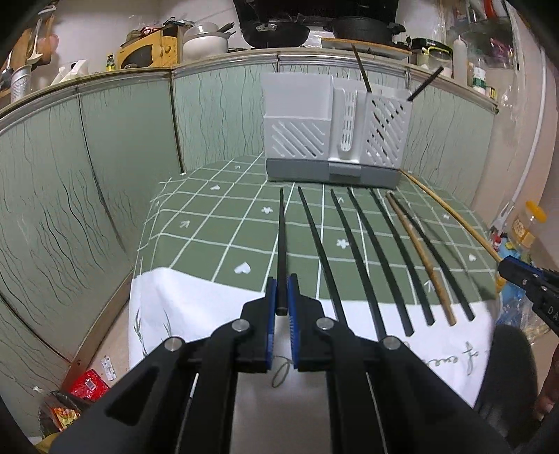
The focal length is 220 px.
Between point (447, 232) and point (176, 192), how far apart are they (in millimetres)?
435

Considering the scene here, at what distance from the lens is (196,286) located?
181 millimetres

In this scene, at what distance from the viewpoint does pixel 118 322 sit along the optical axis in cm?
56.1

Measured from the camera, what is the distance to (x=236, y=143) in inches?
30.69

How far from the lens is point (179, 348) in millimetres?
63

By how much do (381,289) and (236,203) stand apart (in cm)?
21.7

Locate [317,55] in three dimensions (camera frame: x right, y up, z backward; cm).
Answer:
(12.8, 58.7, -52.5)

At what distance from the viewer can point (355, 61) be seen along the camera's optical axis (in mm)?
507

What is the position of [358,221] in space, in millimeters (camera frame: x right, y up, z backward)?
(101, 13, -260)

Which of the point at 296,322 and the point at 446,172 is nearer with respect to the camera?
the point at 296,322

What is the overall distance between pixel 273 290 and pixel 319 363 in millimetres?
52

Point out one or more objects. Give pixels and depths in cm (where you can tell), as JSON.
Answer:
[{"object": "chopsticks", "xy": [377, 251], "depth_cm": 21.7}, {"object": "black chopstick", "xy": [281, 244]}, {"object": "white cloth", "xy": [196, 314], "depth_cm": 15.5}, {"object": "grey utensil holder", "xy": [332, 136], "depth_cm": 30.8}, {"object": "green checked tablecloth", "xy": [217, 224], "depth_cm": 25.8}]

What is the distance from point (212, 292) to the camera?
6.96 inches

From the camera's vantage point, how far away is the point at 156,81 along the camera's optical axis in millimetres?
572

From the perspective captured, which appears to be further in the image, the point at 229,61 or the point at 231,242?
the point at 229,61

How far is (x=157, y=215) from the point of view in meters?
0.283

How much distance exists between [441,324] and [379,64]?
753mm

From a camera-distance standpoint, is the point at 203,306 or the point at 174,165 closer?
the point at 203,306
